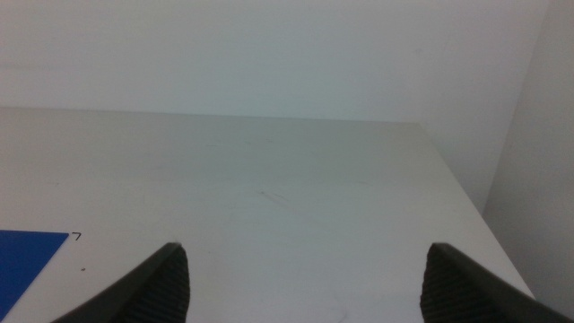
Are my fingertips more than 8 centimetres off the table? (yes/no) yes
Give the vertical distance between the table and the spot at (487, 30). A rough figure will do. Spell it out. fifteen centimetres
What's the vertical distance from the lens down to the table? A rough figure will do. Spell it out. twenty-five centimetres
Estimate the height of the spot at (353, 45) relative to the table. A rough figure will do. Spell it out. twelve centimetres
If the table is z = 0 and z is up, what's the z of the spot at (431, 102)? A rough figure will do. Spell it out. four centimetres
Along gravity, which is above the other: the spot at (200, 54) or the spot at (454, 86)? the spot at (200, 54)
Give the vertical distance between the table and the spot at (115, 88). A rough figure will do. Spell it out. four centimetres
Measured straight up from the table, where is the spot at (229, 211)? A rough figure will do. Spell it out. zero centimetres
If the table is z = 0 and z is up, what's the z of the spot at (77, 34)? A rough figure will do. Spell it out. twelve centimetres
